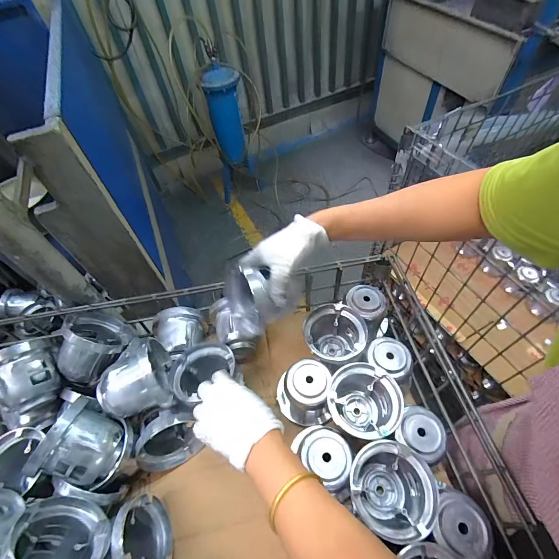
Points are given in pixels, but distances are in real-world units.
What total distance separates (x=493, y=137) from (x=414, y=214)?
2.763 feet

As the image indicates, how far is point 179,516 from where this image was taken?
1.374ft

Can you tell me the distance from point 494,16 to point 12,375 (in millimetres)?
1858

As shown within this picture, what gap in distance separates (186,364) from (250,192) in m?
1.644

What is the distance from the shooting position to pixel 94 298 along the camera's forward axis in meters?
0.515

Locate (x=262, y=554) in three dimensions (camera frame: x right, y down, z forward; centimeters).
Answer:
(-2.1, 34.2, 38.6)

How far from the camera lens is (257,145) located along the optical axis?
185.1 centimetres

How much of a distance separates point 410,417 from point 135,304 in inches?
17.16

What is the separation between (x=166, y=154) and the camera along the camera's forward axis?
193.6cm

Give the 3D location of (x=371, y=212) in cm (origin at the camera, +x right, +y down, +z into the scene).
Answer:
(10.9, -8.0, 37.2)

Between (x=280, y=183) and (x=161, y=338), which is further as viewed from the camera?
(x=280, y=183)

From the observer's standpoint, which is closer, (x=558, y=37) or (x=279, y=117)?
(x=558, y=37)

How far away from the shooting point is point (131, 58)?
148.7cm

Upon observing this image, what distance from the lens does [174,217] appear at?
1779mm

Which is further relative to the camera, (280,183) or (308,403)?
(280,183)

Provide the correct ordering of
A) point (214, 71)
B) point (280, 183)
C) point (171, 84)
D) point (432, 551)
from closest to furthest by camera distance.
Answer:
point (432, 551) < point (214, 71) < point (171, 84) < point (280, 183)

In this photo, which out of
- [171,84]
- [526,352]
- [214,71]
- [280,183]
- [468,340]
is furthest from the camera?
[280,183]

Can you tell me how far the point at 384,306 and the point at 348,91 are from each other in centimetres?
226.2

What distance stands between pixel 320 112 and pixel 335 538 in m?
2.453

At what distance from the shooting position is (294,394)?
0.422m

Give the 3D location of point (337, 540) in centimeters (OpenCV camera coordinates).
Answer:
(4.3, 19.6, 23.4)

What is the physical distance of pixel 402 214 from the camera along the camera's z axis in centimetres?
36.5

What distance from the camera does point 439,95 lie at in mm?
1547
